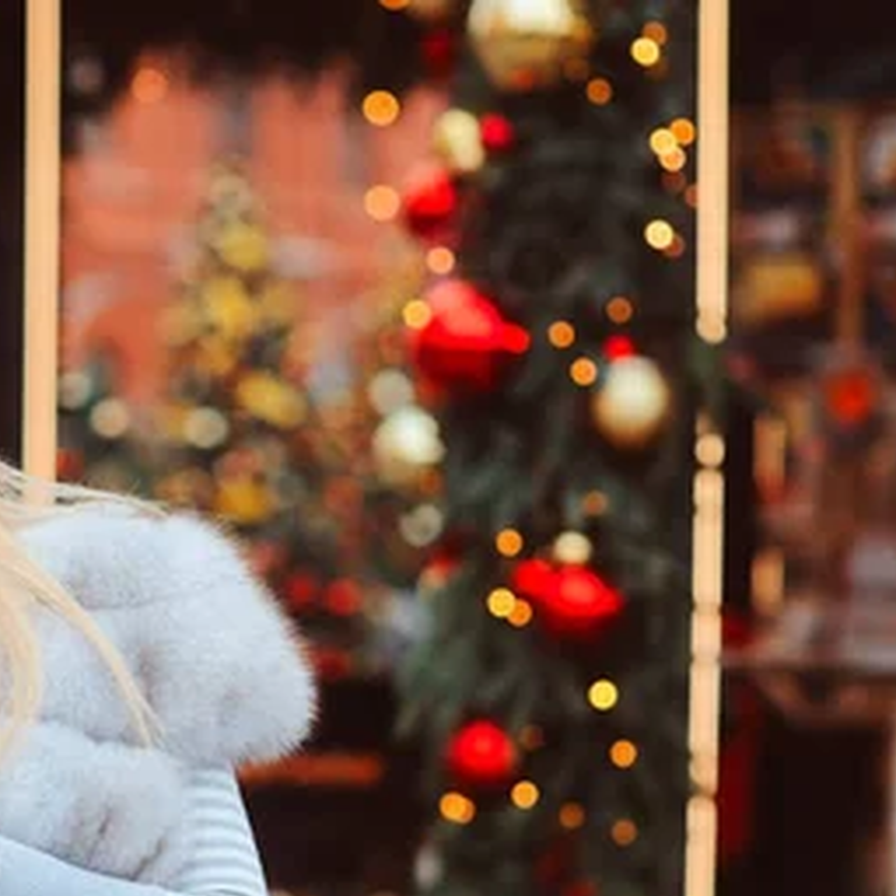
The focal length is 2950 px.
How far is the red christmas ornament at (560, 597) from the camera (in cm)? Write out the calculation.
Edges: (516, 597), (624, 597)
Actual size ≈ 20.2 cm
Size in pixels = 624 − 516 = 108 px
Distance = focal length × actual size ÷ size in pixels = 2950 × 20.2 ÷ 108 = 551.8 cm
